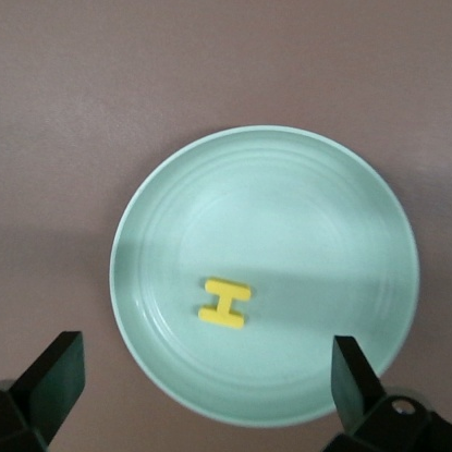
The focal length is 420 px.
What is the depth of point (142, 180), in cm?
29.4
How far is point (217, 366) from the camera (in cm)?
29.7
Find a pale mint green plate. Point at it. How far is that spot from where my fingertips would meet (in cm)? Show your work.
Where the fingertips would meet: pixel (208, 355), depth ≈ 16.4 cm
Pale mint green plate: pixel (273, 208), depth ≈ 28.7 cm
Forward = object depth - fingertip depth = 28.7 - 16.4 = 12.3 cm
Right of the fingertips ≈ 3.6 cm
Down from the fingertips ≈ -5.4 cm
Total distance = sqrt(forward^2 + right^2 + down^2) = sqrt(12.3^2 + 3.6^2 + (-5.4)^2) = 13.9 cm
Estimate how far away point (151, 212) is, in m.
0.279
